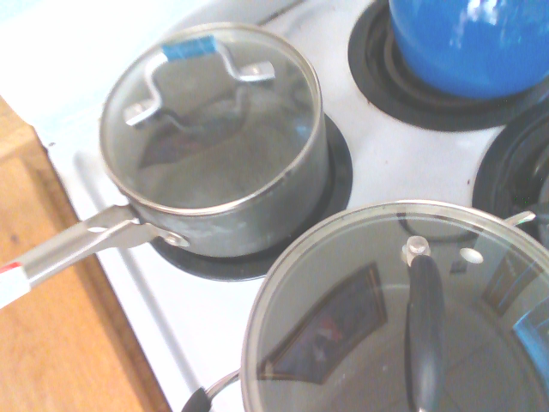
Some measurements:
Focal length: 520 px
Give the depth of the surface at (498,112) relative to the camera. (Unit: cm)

Around 43.4 centimetres

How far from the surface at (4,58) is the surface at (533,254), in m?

Around 0.423 metres

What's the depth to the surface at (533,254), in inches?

Around 10.0 inches

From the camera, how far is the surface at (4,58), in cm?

Around 43.9 centimetres

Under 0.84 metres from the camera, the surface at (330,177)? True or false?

True

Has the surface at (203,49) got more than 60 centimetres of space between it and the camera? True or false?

False

